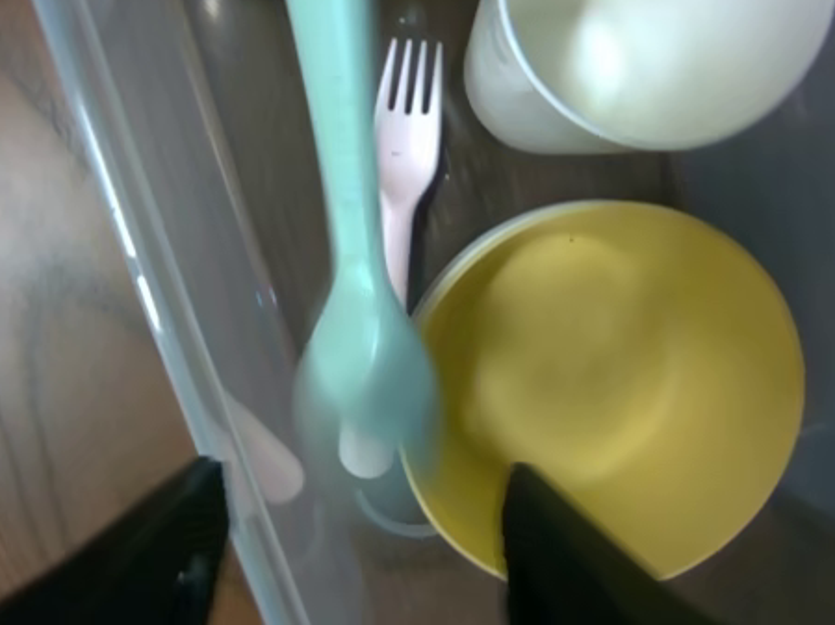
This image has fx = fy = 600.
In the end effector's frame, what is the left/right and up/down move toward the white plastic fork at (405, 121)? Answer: The gripper should go 1.7 centimeters right and 3.6 centimeters up.
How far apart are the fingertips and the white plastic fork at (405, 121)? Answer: 15.7 centimeters away.
